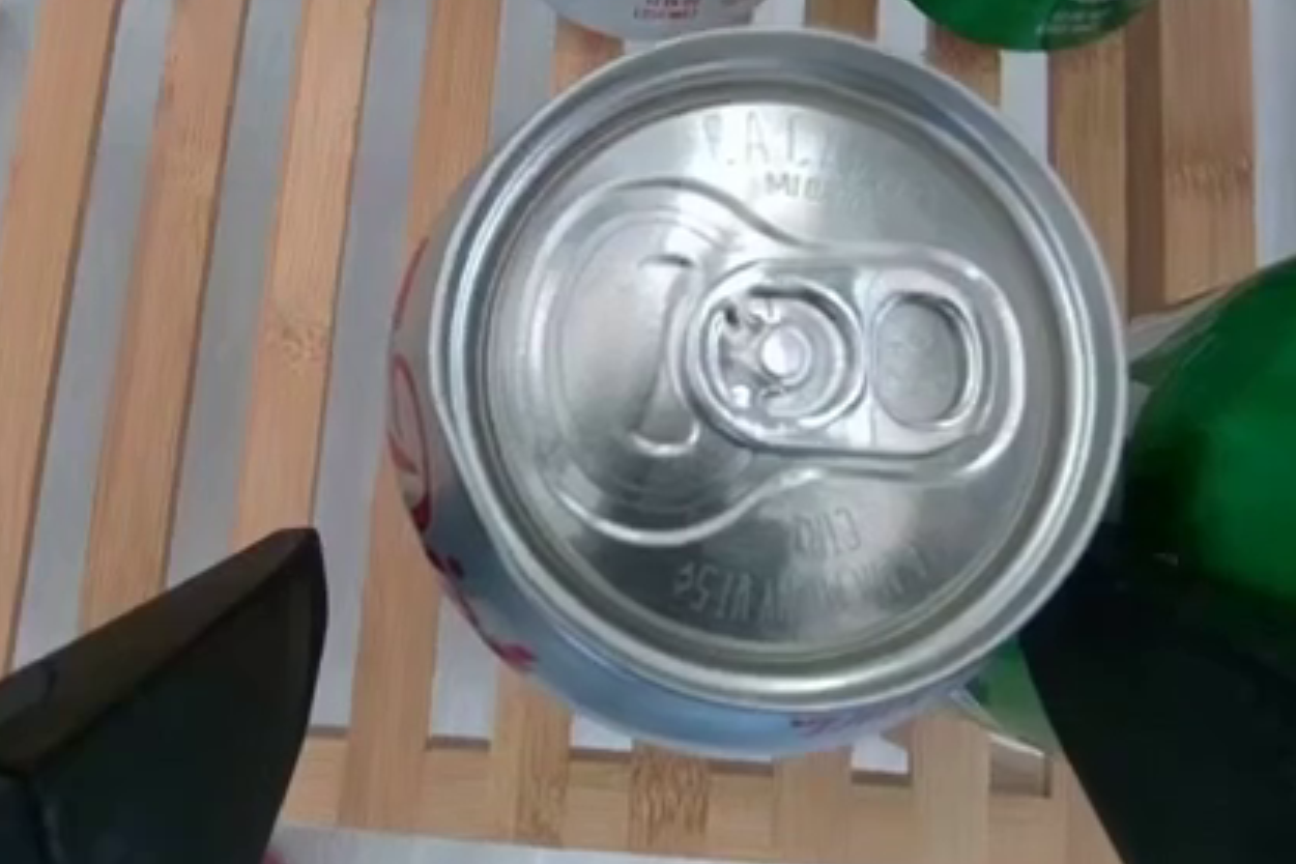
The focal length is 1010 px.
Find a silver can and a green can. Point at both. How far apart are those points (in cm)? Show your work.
Silver can: pixel (762, 390), depth ≈ 8.3 cm
Green can: pixel (1282, 449), depth ≈ 9.1 cm
Difference across the image ≈ 4.9 cm
Depth difference = 9.1 - 8.3 = 0.8 cm
Distance = √(difference across the image² + depth difference²) = √(4.9² + 0.8²) = 5.0 cm
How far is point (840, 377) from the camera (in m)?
0.083
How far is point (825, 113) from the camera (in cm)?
8.7
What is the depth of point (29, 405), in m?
0.196
